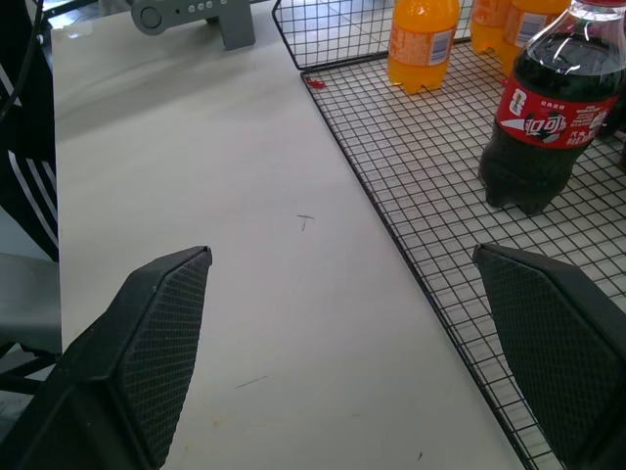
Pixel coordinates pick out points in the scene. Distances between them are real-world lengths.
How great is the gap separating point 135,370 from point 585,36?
0.885 ft

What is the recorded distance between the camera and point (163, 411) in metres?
0.069

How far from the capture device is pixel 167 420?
0.233ft

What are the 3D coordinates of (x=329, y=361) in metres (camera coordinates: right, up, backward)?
(0.012, -0.075, -0.224)

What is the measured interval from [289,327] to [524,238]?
0.178m

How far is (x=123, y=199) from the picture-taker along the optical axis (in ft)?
1.057

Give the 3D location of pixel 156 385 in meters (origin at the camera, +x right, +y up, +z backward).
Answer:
(-0.027, -0.027, -0.067)

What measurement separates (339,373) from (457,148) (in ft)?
0.752

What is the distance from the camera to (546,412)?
0.236 ft

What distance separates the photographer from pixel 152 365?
2.58 inches

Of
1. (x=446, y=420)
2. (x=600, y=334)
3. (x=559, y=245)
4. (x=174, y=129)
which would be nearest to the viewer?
(x=600, y=334)

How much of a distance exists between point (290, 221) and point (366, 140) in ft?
0.389

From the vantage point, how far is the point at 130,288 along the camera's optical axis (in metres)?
0.073

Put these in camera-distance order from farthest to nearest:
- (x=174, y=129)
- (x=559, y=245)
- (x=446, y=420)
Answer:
(x=174, y=129)
(x=559, y=245)
(x=446, y=420)

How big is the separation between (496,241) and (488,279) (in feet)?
0.651

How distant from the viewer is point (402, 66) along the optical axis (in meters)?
0.380

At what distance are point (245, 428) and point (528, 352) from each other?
6.57 inches

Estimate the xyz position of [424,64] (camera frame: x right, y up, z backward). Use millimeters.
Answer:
(112, 162, -370)

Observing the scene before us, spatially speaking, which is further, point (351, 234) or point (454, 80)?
point (454, 80)

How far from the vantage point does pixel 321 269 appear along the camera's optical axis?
0.264 m

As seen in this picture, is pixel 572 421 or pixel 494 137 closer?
pixel 572 421

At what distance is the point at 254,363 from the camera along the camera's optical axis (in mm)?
225
